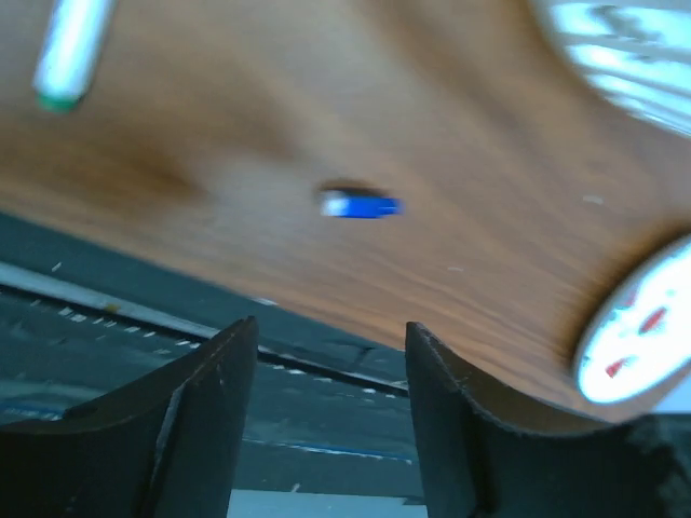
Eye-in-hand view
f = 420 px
the white plate at (637, 342) horizontal offset from tool tip	Right by 299 mm
forward reach from the fingertips to the white plate at (637, 342)	138 mm
